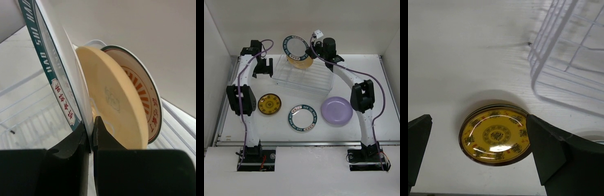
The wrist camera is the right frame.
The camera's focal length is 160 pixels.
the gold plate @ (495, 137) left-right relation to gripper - Right.
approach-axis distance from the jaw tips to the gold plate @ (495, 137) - 6.1 cm.
